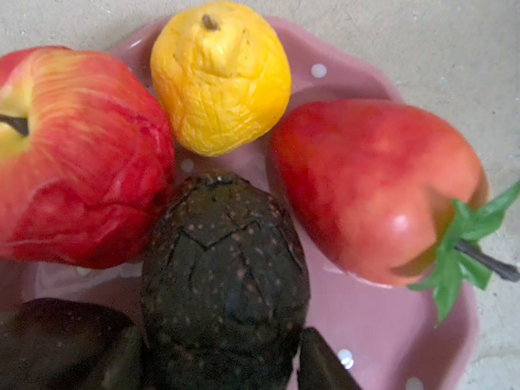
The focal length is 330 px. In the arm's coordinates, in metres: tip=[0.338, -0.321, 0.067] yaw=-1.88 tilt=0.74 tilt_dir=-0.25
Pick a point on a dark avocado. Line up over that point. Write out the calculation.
Dark avocado: pixel (225, 294)
Spot straight below the gripper: (218, 347)
Gap right in the image ≈ 0.003 m
Gap up in the image ≈ 0.015 m
Image right, in the arm's axes = (cos(yaw), sin(yaw)) = (cos(-1.88), sin(-1.88)) = (-0.304, -0.953)
Image up, in the arm's axes = (-sin(yaw), cos(yaw)) = (0.953, -0.304)
Move = gap right × image right + gap up × image up = 0.003 × (-0.304, -0.953) + 0.015 × (0.953, -0.304) = (0.013, -0.007) m
Target = tip + move = (0.338, -0.321) + (0.013, -0.007) = (0.351, -0.328) m
Distance to move = √(0.013² + (-0.007)²) = 0.015 m
Lined up before moving (within 0.02 m)? 0.015 < 0.02, so yes
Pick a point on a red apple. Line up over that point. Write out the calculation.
Red apple: pixel (54, 180)
Spot straight below the gripper: (218, 347)
Gap right in the image ≈ -0.041 m
Gap up in the image ≈ 0.043 m
Image right, in the arm's axes = (cos(yaw), sin(yaw)) = (cos(-1.88), sin(-1.88)) = (-0.304, -0.953)
Image up, in the arm's axes = (-sin(yaw), cos(yaw)) = (0.953, -0.304)
Move = gap right × image right + gap up × image up = -0.041 × (-0.304, -0.953) + 0.043 × (0.953, -0.304) = (0.053, 0.026) m
Target = tip + move = (0.338, -0.321) + (0.053, 0.026) = (0.391, -0.295) m
Distance to move = √(0.053² + 0.026²) = 0.059 m
Lined up before moving (within 0.02 m)? 0.059 ≥ 0.02, so no
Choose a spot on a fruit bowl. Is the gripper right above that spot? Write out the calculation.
Fruit bowl: pixel (405, 358)
Spot straight below the gripper: (218, 347)
Gap right in the image ≈ 0.072 m
Gap up in the image ≈ -0.013 m
Image right, in the arm's axes = (cos(yaw), sin(yaw)) = (cos(-1.88), sin(-1.88)) = (-0.304, -0.953)
Image up, in the arm's axes = (-sin(yaw), cos(yaw)) = (0.953, -0.304)
Move = gap right × image right + gap up × image up = 0.072 × (-0.304, -0.953) + (-0.013) × (0.953, -0.304) = (-0.034, -0.065) m
Target = tip + move = (0.338, -0.321) + (-0.034, -0.065) = (0.304, -0.386) m
Distance to move = √((-0.034)² + (-0.065)²) = 0.073 m
Lined up (within 0.02 m)? 0.073 ≥ 0.02, so no
